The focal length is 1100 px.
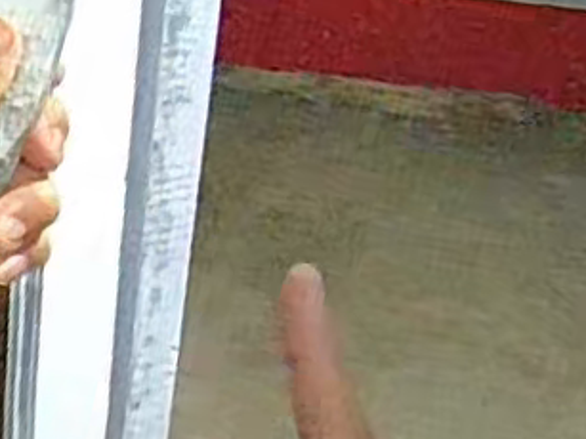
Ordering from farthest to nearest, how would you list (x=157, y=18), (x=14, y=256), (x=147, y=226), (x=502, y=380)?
(x=502, y=380)
(x=147, y=226)
(x=157, y=18)
(x=14, y=256)

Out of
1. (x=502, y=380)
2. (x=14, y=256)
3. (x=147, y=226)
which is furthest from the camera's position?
(x=502, y=380)

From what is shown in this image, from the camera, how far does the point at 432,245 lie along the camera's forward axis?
2421mm

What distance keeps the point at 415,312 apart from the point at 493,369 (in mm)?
211

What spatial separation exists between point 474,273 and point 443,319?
0.116 meters

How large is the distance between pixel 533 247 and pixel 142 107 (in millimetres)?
1866

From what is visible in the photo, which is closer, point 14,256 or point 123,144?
point 14,256

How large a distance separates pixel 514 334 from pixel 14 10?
2002mm

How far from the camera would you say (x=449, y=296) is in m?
2.338

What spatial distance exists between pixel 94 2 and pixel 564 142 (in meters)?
2.049

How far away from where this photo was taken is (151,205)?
0.506 m

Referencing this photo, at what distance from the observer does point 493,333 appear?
226.0 centimetres

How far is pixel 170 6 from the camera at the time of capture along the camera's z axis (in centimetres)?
46.2

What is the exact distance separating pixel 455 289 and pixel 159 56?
6.282ft

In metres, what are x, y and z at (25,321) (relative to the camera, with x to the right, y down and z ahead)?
(-0.096, 0.037, 0.395)

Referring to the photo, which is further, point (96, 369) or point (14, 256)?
point (96, 369)

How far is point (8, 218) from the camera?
304mm

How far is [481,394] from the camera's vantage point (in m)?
2.223

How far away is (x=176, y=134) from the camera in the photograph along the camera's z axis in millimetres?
493

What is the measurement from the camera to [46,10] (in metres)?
0.321

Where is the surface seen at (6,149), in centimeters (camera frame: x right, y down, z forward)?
(-8.4, -2.0, 31.7)

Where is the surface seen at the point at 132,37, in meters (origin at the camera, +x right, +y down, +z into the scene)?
(-0.067, -0.076, 0.454)
